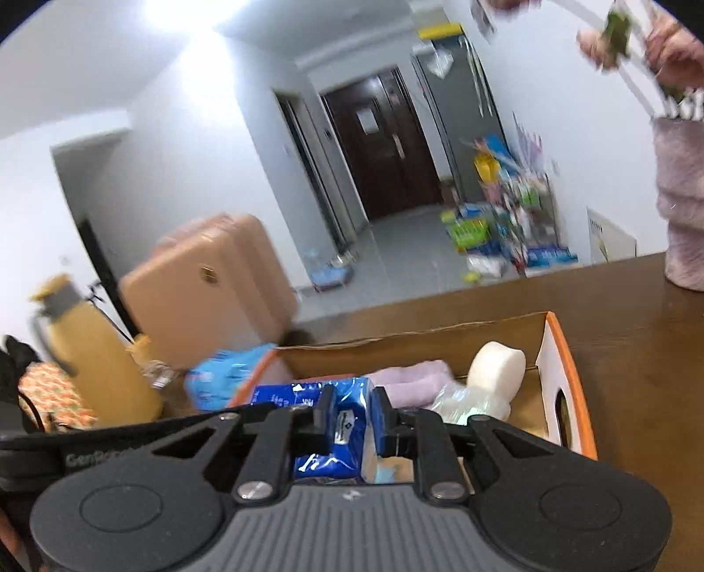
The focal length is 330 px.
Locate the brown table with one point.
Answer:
(638, 396)

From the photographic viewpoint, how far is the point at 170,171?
261.8 cm

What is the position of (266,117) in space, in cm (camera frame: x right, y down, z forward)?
(-82.6, -191.3, 262.6)

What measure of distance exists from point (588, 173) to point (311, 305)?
228.5cm

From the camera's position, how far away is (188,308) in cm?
50.6

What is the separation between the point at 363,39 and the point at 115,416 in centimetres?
466.2

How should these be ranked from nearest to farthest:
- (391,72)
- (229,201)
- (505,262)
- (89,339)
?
1. (89,339)
2. (505,262)
3. (229,201)
4. (391,72)

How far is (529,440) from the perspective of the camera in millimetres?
76

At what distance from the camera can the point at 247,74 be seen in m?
2.361

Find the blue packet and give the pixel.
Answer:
[348, 423]

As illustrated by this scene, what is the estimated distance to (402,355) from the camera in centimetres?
35.0

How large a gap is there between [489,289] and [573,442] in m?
0.348

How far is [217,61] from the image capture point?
1.992m

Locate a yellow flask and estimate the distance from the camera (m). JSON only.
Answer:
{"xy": [88, 361], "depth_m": 0.403}

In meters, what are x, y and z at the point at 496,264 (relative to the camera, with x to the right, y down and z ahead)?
(0.986, -0.364, 2.079)

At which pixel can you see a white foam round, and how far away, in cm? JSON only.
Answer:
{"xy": [497, 365], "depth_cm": 26.3}

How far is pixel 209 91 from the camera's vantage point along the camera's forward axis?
84.73 inches

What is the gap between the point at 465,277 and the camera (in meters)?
2.211

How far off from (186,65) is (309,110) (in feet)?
6.103

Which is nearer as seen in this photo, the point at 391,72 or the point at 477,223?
the point at 477,223

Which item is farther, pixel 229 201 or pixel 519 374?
pixel 229 201
